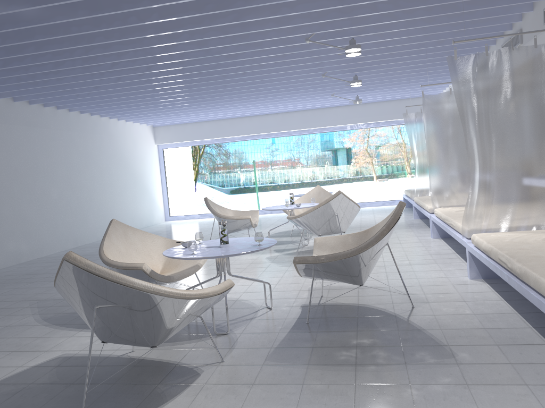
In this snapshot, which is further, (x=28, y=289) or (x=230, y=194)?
(x=230, y=194)

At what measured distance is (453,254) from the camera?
16.4ft

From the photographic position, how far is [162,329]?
2.31 meters

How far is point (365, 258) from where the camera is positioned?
10.0 feet

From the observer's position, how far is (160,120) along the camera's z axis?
11245 mm

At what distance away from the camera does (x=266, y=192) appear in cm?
1346

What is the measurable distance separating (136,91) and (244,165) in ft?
21.2

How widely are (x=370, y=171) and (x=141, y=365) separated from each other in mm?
10881

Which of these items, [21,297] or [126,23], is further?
[21,297]

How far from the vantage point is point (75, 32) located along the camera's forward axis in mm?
4318

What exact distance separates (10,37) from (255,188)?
9350 millimetres

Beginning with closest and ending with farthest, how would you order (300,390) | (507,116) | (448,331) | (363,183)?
1. (300,390)
2. (448,331)
3. (507,116)
4. (363,183)

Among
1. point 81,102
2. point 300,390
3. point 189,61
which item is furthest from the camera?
point 81,102

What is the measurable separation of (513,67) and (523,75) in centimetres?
11

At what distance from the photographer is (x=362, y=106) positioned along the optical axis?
11.0 meters

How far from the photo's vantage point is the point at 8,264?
6.90m

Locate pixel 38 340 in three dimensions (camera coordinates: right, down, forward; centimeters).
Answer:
(-165, 96, 332)

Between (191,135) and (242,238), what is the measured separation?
8.61m

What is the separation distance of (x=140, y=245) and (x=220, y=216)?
249cm

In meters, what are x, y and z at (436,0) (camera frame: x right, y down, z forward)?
(1.52, -1.88, 4.37)

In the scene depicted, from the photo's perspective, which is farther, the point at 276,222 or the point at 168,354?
the point at 276,222

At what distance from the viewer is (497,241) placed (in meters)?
3.38

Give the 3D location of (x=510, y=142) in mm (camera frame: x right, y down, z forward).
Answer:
(1937, -501, 3847)
